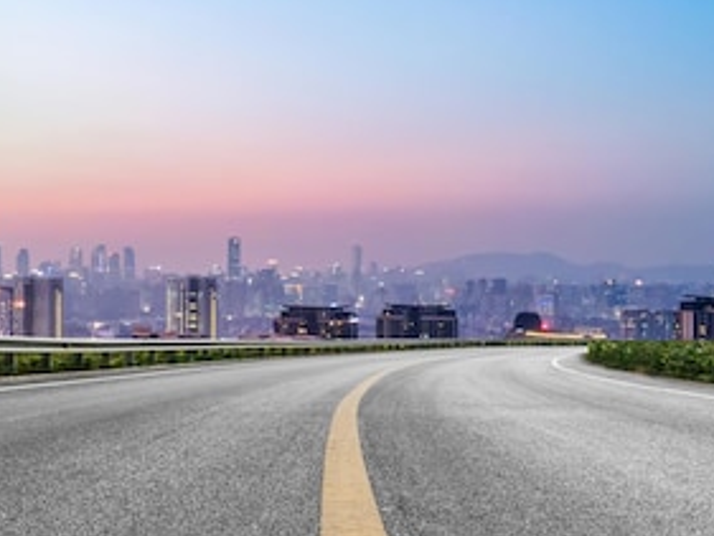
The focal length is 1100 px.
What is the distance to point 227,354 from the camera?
39483mm

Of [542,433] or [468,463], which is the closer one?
[468,463]

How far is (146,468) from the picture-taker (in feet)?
20.2

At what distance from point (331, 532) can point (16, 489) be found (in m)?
1.91

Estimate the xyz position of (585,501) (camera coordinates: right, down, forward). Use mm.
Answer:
(1084, 1109, 5192)

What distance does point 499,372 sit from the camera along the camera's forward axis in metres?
24.9

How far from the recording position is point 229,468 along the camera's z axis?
20.3 ft

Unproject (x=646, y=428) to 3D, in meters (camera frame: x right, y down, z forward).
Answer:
(2.50, 1.39, 9.48)

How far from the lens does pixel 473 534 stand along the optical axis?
428 centimetres

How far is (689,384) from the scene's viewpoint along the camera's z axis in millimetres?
21419

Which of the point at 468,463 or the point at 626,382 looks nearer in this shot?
the point at 468,463

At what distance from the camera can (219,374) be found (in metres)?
21.4

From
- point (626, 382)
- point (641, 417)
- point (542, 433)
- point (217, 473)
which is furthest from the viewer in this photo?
point (626, 382)

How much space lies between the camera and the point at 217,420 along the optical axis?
30.8 ft

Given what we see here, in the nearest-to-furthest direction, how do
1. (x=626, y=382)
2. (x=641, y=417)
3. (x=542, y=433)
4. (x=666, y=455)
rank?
1. (x=666, y=455)
2. (x=542, y=433)
3. (x=641, y=417)
4. (x=626, y=382)

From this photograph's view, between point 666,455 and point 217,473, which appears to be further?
point 666,455

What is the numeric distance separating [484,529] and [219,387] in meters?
11.5

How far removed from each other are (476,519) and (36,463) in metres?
2.90

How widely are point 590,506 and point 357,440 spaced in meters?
3.00

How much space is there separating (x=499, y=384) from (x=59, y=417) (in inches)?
388

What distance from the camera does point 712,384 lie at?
21.9 m

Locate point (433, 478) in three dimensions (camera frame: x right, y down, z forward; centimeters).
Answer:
(41, 114, 594)

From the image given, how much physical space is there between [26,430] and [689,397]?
9.74 meters
